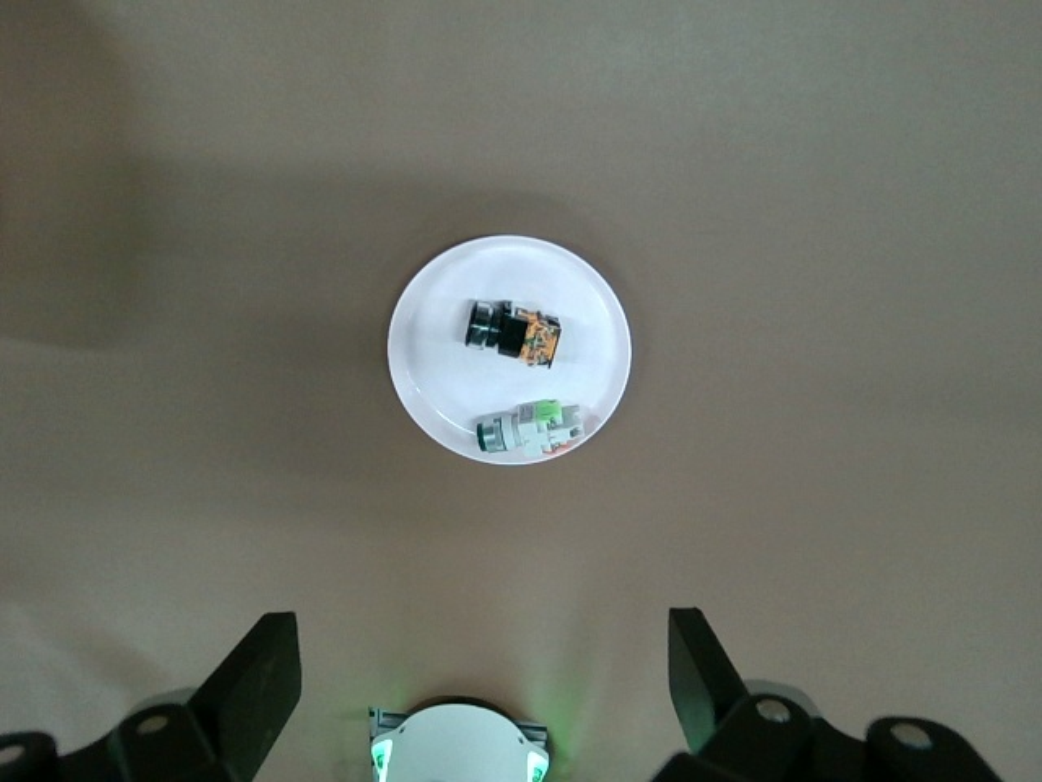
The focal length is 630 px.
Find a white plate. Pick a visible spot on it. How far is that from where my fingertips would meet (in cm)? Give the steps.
Where the fingertips would meet: at (483, 623), depth ≈ 16.4 cm
White plate: at (450, 383), depth ≈ 50.4 cm
Forward = object depth − fingertip depth = 50.4 − 16.4 = 34.0 cm
Right of the fingertips ≈ -4.9 cm
Down from the fingertips ≈ -6.8 cm
Distance = √(forward² + right² + down²) = √(34.0² + (-4.9)² + (-6.8)²) = 35.0 cm
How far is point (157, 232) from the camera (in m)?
0.461
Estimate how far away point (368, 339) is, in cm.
49.3
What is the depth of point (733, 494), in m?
0.542
